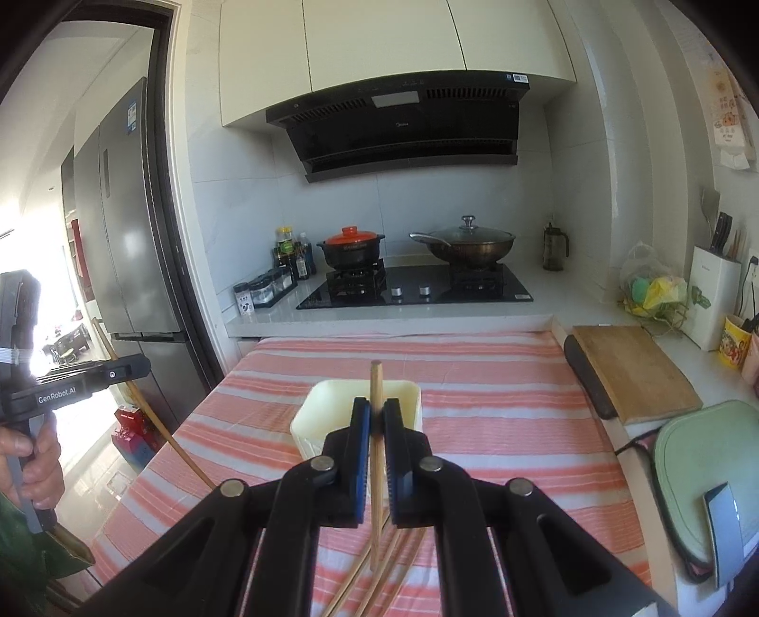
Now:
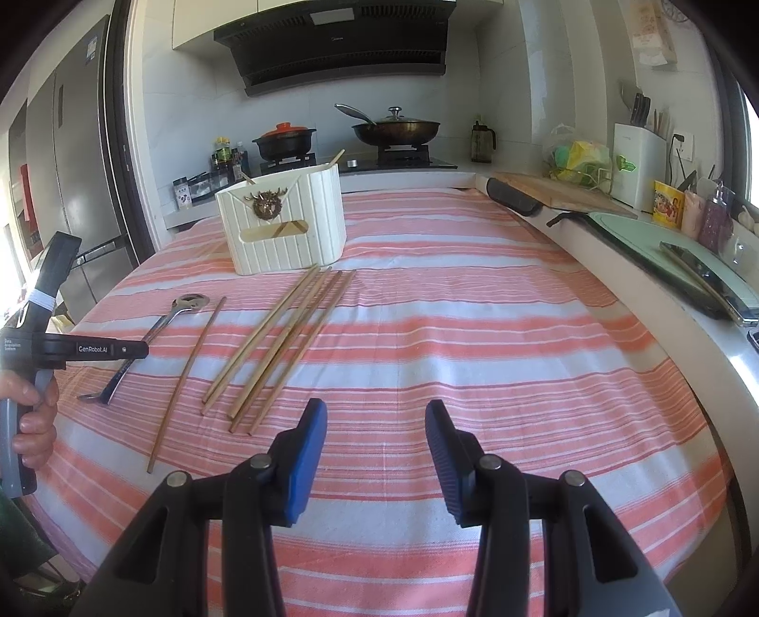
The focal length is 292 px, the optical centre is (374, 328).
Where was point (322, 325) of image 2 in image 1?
[401, 586]
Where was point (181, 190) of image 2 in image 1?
[242, 298]
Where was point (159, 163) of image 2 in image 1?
[217, 264]
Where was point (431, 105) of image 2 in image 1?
[504, 200]
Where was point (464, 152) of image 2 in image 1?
[535, 253]
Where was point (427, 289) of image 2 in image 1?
hidden
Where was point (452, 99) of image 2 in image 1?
[524, 194]
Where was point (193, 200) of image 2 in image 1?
[256, 307]
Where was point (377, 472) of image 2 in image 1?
out of view
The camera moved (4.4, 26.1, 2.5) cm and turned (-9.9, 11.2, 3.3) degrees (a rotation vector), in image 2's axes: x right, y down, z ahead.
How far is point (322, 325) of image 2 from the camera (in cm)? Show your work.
Match in image 1: (401, 586)
Lens distortion: too large to triangulate
Depth by eye ≈ 27.1 cm
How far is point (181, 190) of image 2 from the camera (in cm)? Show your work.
Match in image 1: (242, 298)
Lens distortion: too large to triangulate
Depth by eye ≈ 78.0 cm
